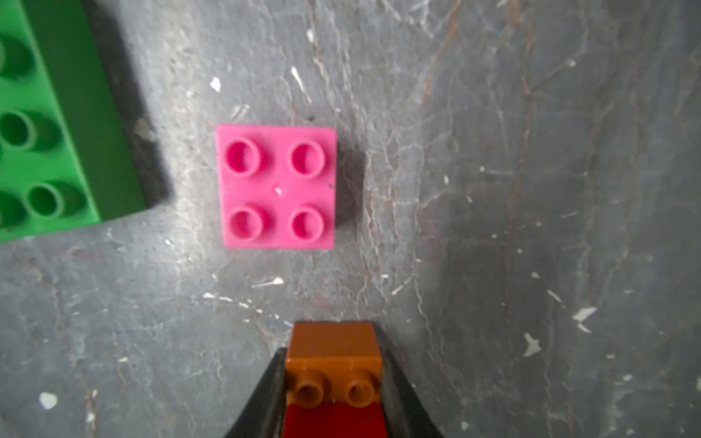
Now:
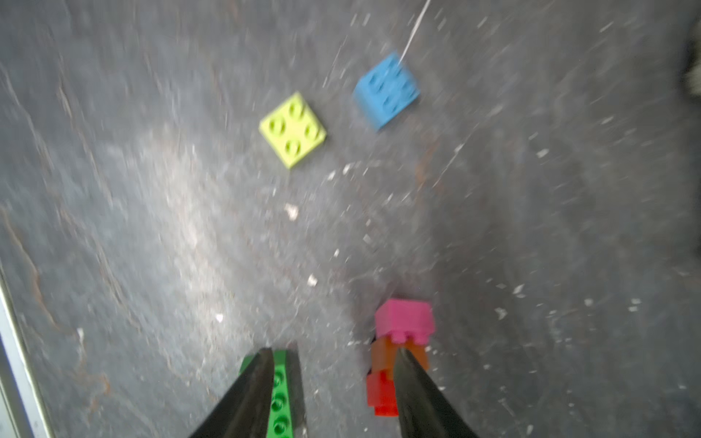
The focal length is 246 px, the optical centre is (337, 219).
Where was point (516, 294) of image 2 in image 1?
[576, 321]
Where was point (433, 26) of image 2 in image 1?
out of view
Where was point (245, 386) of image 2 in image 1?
on the gripper
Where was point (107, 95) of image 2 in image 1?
out of view
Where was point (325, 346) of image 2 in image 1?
[155, 284]
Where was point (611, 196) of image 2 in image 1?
out of view
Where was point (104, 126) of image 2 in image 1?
out of view
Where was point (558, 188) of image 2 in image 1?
out of view
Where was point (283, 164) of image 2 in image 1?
out of view
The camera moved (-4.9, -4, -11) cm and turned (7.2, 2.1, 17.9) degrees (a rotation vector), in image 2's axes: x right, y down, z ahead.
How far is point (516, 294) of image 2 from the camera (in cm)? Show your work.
Same point in image 1: (576, 321)
Lens distortion: small, but non-square pixels can throw off triangulation
Estimated depth ~ 21.5 cm
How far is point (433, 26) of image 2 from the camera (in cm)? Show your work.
Same point in image 1: out of view, so can't triangulate
Estimated depth ~ 18.9 cm
